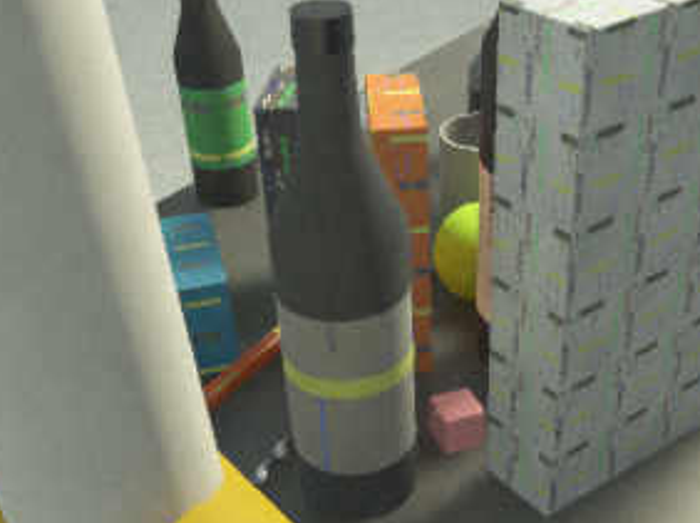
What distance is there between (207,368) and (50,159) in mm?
509

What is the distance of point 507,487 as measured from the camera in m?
0.631

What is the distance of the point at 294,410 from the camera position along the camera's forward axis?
0.593 m

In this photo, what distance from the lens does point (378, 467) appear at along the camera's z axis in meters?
0.594

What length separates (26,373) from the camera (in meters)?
0.278

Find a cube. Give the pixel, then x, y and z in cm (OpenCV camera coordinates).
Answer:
[457, 420], at (7.0, 10.3, 64.9)

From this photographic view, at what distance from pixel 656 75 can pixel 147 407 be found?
30.9 cm

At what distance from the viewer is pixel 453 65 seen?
1.256 metres

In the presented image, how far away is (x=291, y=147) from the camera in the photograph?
2.407 feet

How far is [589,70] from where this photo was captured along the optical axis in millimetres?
462

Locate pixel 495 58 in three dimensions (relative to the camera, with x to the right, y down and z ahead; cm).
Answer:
(8.7, -12.0, 62.2)

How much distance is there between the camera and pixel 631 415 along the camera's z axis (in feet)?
2.006

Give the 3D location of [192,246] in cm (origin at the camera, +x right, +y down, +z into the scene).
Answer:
(-11.6, -1.0, 76.3)

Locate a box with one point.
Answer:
(649, 194)

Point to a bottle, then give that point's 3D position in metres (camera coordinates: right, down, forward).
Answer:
(212, 85), at (-0.119, -0.151, 0.915)
